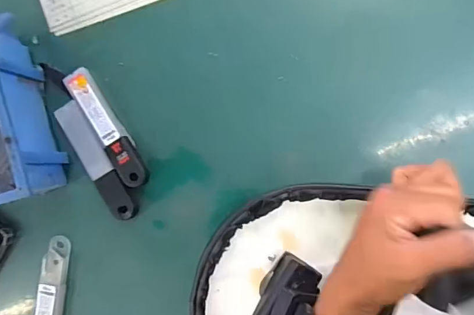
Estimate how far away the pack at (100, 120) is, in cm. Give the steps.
Opposite edges: (73, 72), (142, 185)
Physical span: about 13.1 cm
Apparent span = sqrt((142 - 73)^2 + (185 - 72)^2) = 132 px
Focal length: about 420 px
Depth = focal length * physical span / apparent span = 420 * 13.1 / 132 = 41.7 cm
